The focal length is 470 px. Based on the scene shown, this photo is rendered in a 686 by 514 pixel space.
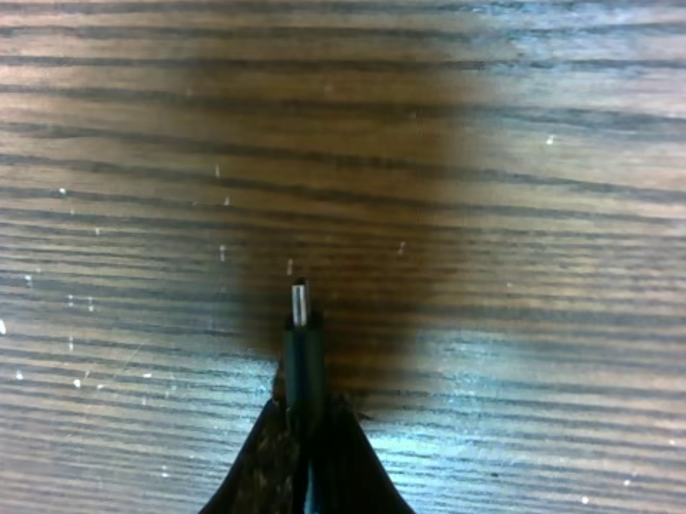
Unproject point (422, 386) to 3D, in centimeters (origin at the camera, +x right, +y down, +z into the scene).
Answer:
(1.6, 2.6, 9.3)

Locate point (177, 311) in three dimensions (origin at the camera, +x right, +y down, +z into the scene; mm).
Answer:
(-33, 11, 91)

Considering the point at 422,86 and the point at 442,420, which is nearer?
the point at 422,86

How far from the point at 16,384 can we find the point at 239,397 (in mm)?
52

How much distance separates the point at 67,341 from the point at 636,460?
12.0cm

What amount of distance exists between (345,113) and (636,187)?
49mm

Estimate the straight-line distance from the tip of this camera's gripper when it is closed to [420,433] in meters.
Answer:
0.02

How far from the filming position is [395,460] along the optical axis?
0.329ft

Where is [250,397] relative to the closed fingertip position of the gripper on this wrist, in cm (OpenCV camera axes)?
(-1.5, -0.5, 0.2)

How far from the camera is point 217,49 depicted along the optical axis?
7.4 cm

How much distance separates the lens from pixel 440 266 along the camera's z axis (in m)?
0.08

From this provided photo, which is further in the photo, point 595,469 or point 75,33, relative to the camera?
point 595,469

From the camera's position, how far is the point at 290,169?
0.08m

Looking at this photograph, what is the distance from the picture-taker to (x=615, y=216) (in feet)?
0.26

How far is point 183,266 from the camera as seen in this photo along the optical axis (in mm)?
87

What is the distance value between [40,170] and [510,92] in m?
0.08

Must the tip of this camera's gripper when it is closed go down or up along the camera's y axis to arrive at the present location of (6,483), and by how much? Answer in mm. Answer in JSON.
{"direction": "down", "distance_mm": 22}

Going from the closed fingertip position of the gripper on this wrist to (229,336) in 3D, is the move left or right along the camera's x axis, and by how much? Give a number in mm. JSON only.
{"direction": "left", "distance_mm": 18}

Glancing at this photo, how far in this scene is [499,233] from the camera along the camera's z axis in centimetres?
8.2

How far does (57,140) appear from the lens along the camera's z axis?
81 mm

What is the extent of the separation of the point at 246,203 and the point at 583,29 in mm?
60

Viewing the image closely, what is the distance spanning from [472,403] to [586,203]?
0.143 ft

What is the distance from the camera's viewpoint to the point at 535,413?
0.308 ft

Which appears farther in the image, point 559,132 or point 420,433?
point 420,433

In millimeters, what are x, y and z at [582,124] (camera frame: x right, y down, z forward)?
(38, -21, 75)
